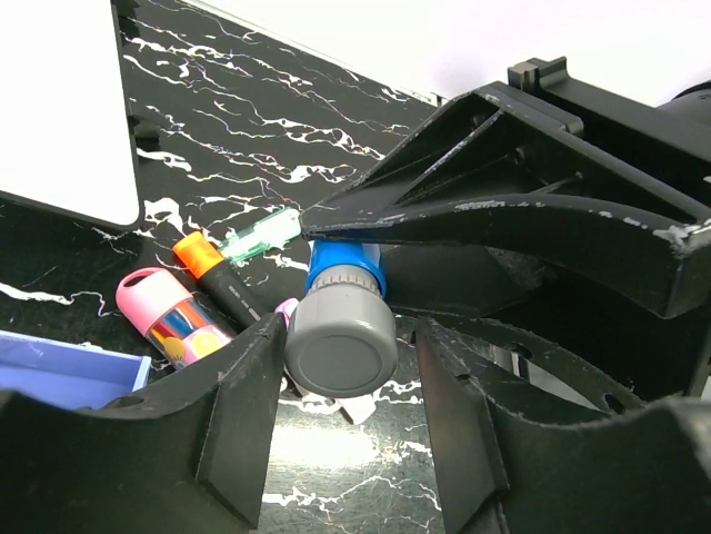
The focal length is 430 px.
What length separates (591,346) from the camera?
0.128m

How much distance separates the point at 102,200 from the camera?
0.299 meters

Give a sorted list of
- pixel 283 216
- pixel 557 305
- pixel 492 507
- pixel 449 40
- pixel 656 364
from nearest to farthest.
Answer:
pixel 492 507
pixel 656 364
pixel 557 305
pixel 283 216
pixel 449 40

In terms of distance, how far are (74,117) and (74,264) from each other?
0.345 ft

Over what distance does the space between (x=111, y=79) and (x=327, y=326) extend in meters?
0.349

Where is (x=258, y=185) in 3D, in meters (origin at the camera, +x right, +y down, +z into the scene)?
(-0.094, -0.082, 0.413)

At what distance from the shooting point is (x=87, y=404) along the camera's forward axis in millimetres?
285

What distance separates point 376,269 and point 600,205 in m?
0.072

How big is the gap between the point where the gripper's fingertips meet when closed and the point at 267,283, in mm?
241

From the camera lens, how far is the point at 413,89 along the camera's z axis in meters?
0.579

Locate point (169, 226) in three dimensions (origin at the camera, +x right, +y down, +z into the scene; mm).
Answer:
(-156, -37, 359)

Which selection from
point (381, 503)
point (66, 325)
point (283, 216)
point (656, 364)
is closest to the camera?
point (656, 364)

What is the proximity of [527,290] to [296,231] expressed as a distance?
0.279 m

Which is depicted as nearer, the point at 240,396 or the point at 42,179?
the point at 240,396

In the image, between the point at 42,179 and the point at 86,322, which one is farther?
the point at 86,322

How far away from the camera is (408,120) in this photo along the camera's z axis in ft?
1.785

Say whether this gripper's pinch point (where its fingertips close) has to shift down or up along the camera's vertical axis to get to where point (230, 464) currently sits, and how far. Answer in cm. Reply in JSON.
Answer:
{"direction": "down", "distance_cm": 1.9}

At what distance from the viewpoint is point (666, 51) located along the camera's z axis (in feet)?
1.957

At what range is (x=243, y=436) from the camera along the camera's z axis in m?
0.095

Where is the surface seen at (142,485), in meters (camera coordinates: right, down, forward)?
(-0.028, 0.028, 0.057)

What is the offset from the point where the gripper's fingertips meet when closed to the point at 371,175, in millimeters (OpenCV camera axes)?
(7, -55, 11)

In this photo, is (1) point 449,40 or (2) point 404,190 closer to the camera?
(2) point 404,190

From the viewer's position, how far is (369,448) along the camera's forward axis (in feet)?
1.182

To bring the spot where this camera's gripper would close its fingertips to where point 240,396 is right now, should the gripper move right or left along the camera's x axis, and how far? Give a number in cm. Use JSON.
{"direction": "left", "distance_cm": 2.3}

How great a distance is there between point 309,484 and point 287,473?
0.064 feet

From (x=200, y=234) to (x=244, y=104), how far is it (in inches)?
6.61

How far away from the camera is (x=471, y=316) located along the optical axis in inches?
5.82
